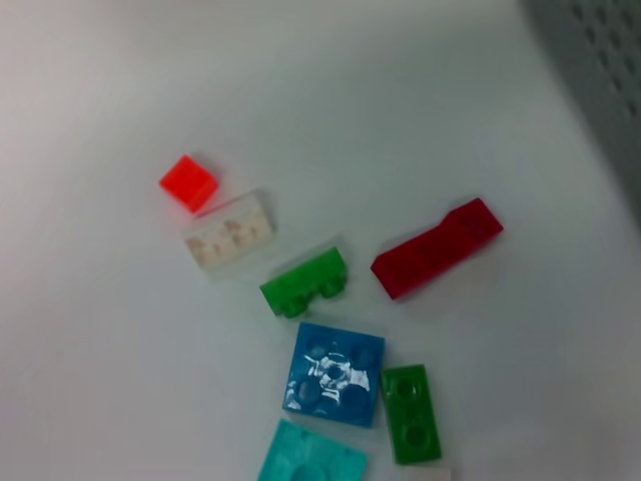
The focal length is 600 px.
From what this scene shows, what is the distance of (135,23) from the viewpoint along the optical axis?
0.889 ft

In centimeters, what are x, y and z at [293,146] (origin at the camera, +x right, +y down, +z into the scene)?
(-1.3, -4.0, 24.9)

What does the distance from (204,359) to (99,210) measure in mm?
75

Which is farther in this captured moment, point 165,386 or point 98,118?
point 98,118

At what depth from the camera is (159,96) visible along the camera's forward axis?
0.259 meters

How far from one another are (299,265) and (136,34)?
0.129 m

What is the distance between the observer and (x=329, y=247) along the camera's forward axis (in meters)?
0.235

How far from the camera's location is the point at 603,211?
9.22 inches

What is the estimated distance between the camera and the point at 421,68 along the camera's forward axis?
0.258 meters

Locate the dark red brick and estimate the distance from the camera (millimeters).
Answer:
(437, 248), 226 millimeters

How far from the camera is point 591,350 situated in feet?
0.716

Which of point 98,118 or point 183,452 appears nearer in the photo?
point 183,452

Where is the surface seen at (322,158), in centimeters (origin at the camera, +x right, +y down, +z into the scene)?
(-0.2, -3.5, 24.7)

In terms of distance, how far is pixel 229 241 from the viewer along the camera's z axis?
23.3 centimetres

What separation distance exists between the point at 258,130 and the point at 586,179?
5.19 inches

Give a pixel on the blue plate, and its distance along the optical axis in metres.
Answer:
[335, 373], 0.211 metres

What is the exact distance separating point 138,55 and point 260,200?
88 millimetres

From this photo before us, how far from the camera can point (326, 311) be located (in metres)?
0.227
